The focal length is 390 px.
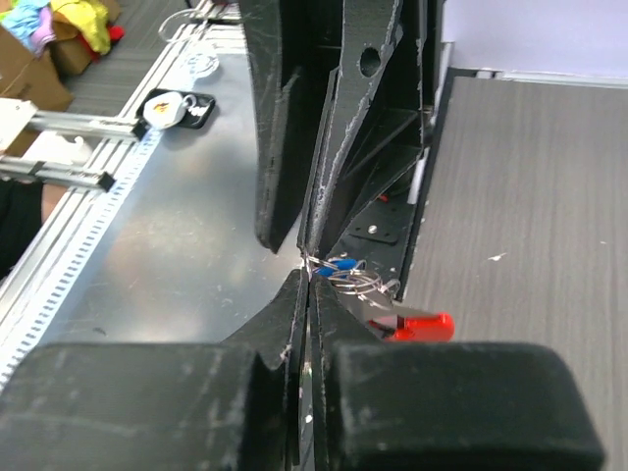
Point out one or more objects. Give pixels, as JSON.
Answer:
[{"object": "silvery ring wire", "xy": [312, 261]}]

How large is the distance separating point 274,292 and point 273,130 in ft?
1.23

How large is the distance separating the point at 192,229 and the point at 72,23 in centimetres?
245.5

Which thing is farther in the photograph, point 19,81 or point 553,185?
point 19,81

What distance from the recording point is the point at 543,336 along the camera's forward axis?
0.43m

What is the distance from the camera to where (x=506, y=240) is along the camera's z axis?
1.596 ft

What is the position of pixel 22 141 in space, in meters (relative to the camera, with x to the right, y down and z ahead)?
(-0.599, -0.190, 0.775)

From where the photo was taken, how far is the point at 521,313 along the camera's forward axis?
44.2 cm

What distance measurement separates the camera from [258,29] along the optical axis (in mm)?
148

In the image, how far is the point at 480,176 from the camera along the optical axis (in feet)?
1.77

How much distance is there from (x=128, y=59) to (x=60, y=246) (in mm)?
2253

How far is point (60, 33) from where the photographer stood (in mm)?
2245

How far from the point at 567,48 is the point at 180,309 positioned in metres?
0.71

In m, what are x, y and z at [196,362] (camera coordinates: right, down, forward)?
(-0.011, 0.012, 0.035)

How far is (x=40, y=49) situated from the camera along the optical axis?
2087 millimetres

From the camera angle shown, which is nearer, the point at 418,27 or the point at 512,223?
the point at 418,27

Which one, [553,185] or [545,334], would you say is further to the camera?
[553,185]

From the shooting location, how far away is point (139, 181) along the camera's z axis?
65.7 cm
